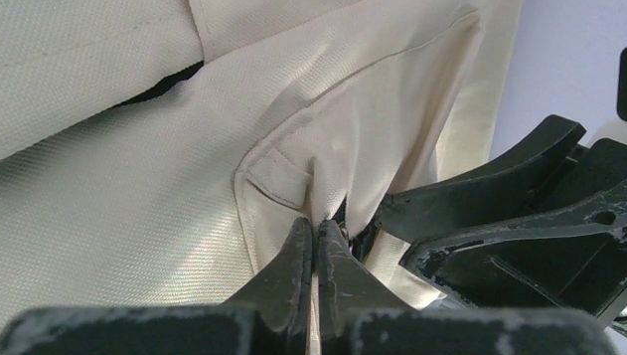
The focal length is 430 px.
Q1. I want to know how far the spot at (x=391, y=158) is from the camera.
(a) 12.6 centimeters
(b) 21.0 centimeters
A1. (b)

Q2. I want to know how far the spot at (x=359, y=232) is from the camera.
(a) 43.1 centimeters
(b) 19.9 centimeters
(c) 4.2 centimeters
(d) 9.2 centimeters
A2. (b)

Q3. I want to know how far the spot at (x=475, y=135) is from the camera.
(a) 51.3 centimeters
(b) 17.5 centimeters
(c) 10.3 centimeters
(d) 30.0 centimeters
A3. (d)

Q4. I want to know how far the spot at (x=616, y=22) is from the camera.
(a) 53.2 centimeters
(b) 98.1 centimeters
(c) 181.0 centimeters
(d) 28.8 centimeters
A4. (a)

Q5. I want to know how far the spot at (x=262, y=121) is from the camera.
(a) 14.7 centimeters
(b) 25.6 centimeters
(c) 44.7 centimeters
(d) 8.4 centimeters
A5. (a)

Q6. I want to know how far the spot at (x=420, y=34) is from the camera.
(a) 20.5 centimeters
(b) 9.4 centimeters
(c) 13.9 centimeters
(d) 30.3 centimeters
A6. (a)

